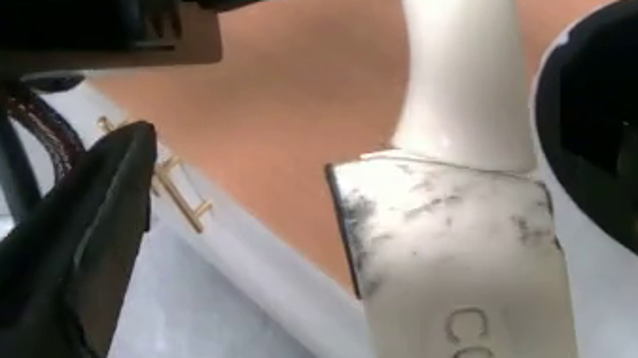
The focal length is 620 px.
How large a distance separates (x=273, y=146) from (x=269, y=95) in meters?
0.061

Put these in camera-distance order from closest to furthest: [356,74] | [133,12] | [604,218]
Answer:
[133,12] < [604,218] < [356,74]

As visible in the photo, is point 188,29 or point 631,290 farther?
point 631,290

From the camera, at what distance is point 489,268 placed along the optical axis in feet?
0.416

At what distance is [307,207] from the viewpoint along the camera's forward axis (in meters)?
0.493

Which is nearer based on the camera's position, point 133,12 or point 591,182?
point 133,12

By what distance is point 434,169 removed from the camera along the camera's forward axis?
130 mm

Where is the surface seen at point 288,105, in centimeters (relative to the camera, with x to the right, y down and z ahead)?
(-2.6, -6.7, 56.2)

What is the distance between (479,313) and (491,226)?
18mm

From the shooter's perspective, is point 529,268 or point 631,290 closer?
point 529,268

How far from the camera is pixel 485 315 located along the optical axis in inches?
5.01

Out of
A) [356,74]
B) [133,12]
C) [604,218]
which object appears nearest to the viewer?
[133,12]

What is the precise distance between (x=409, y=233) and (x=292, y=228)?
1.179 feet

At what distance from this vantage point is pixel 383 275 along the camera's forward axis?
131 millimetres

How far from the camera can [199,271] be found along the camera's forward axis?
56.85 inches

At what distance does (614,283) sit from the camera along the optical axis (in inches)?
9.04

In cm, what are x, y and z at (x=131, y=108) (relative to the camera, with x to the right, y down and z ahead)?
(-17.7, -6.6, 59.5)

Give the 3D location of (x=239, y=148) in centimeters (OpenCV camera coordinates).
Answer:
(-6.8, -2.6, 54.3)

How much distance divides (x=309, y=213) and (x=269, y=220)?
0.106 feet

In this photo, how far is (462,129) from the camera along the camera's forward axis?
129 mm

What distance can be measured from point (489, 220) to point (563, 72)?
0.510ft

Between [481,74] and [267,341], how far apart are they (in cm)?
124.9

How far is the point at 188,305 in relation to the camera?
4.615ft
